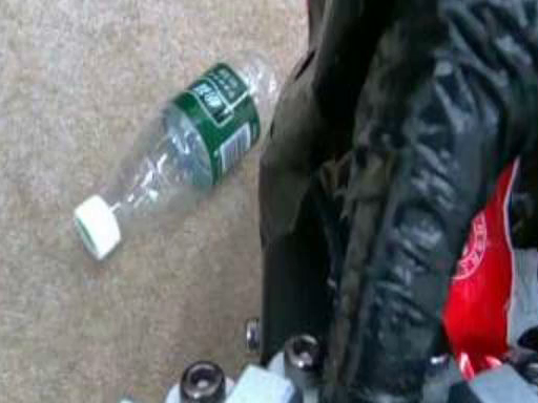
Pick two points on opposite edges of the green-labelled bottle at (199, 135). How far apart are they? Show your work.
Actual size ~ 23.0 cm
Edges: (94, 259), (265, 60)
Size in pixels = sqrt((265 - 94)**2 + (259 - 60)**2) = 262 px
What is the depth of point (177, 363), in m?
0.379
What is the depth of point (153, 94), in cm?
45.3
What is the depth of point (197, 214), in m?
0.425
